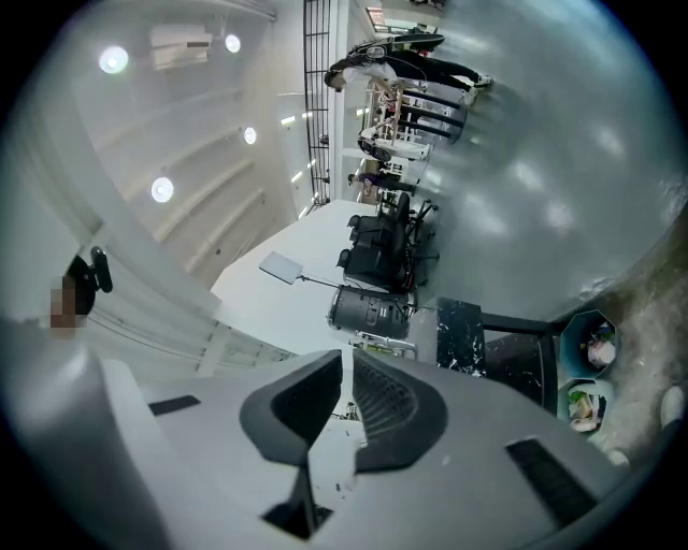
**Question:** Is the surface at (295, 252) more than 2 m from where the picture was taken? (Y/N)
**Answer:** Y

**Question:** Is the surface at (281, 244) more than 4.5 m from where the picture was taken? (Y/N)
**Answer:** N

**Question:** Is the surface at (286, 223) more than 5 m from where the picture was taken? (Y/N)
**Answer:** Y

